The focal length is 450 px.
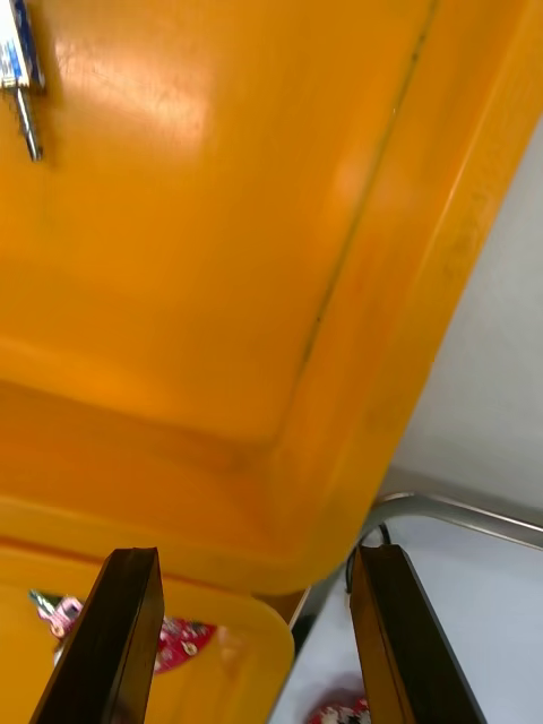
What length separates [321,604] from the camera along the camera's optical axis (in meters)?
0.233

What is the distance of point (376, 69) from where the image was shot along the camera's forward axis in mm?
166

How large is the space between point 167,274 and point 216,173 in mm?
45

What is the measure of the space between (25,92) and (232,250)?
91 mm

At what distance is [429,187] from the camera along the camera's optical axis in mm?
130

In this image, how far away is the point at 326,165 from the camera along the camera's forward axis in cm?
17.5

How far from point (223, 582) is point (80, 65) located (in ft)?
0.628

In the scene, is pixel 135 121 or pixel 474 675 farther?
pixel 474 675

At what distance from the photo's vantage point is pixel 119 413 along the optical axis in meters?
0.199

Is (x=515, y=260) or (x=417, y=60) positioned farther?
(x=515, y=260)

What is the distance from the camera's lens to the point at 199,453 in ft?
0.637

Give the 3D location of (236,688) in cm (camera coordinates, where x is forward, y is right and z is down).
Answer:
(16.7, -0.9, 12.8)

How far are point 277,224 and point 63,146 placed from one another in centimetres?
8.7

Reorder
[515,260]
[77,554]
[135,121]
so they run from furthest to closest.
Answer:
[515,260], [135,121], [77,554]

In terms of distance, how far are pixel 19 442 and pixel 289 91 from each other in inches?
6.54

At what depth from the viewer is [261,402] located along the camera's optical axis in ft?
0.662

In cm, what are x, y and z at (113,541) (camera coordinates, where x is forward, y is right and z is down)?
(14.5, -4.8, 6.2)

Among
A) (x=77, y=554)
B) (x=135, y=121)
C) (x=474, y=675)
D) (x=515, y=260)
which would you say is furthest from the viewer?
(x=474, y=675)

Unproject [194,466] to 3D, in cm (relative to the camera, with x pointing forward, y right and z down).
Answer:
(18.4, -2.8, 4.8)

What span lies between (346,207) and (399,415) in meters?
0.090

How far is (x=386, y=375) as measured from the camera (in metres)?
0.131

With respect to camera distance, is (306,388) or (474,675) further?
(474,675)

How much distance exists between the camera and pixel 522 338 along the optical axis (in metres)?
0.201
